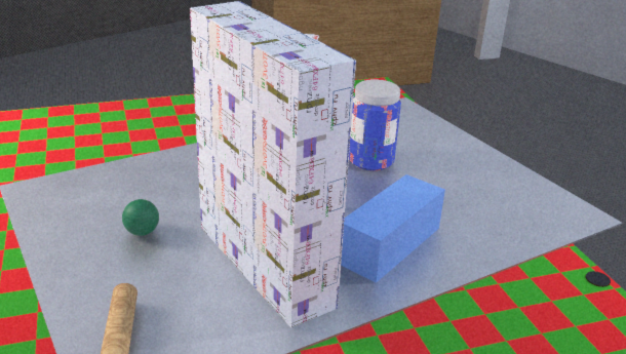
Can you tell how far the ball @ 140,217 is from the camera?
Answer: 29.9 in
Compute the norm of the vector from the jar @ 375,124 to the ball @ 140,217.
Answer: 13.2 in
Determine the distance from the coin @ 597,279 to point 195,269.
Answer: 17.5 in
